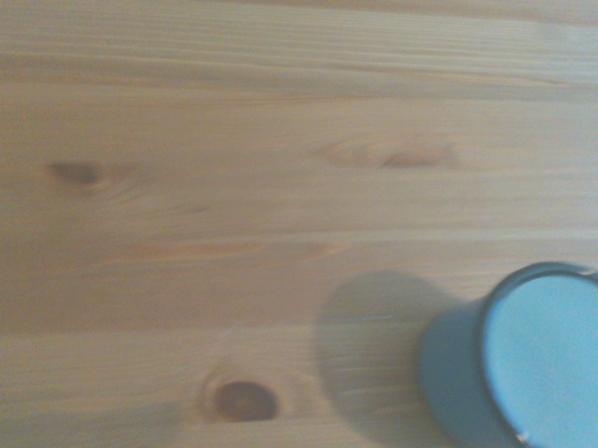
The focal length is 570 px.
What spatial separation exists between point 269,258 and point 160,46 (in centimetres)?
13.8

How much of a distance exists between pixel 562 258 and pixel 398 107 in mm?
131

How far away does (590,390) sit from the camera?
23.8 cm

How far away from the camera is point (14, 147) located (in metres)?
0.294

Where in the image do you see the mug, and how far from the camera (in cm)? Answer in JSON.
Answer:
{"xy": [523, 358], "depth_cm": 23.9}

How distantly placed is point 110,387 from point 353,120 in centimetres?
19.6

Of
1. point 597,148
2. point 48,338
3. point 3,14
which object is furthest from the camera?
point 597,148

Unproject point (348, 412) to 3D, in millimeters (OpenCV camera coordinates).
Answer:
(25, 95, 286)

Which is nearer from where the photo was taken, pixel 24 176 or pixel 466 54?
pixel 24 176

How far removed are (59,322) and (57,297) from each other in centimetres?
1.2

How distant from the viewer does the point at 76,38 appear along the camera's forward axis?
31.8cm

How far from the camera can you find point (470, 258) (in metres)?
0.323

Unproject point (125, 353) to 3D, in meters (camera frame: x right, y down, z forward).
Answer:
(-0.084, 0.063, 0.276)

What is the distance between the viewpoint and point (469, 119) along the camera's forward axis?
35.2cm

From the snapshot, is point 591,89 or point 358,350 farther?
point 591,89

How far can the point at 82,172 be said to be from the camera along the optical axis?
0.297m

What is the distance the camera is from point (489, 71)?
36.7 cm

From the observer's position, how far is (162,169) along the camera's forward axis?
30.6 centimetres
